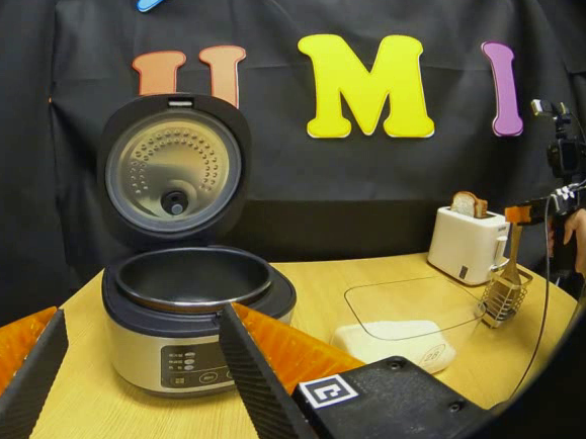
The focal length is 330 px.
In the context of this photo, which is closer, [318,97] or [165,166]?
[165,166]

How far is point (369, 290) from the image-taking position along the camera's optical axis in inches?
25.22

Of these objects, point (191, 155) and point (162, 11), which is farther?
point (162, 11)

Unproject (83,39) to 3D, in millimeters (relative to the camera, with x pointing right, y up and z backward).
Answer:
(-564, 611, -650)

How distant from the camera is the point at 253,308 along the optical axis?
29.7 cm

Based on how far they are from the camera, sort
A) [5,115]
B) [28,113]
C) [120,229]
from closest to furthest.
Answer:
1. [120,229]
2. [5,115]
3. [28,113]

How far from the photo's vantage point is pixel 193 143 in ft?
1.26

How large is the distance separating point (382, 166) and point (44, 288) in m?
0.98

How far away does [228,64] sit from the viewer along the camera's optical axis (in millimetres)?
713

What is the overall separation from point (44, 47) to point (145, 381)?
3.341 ft

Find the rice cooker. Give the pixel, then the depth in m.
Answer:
(190, 317), 0.269 m

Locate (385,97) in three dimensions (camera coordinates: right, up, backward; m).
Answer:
(0.244, 0.300, -0.699)

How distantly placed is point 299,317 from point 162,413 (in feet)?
0.99

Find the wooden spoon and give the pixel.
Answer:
(511, 257)

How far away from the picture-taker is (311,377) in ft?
0.32

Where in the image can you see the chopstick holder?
(503, 298)

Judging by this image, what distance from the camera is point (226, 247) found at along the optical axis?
0.44m

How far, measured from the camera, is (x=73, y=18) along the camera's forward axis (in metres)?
0.63

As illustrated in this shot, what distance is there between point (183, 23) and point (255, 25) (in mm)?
208

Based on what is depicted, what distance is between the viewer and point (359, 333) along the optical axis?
42.8 cm
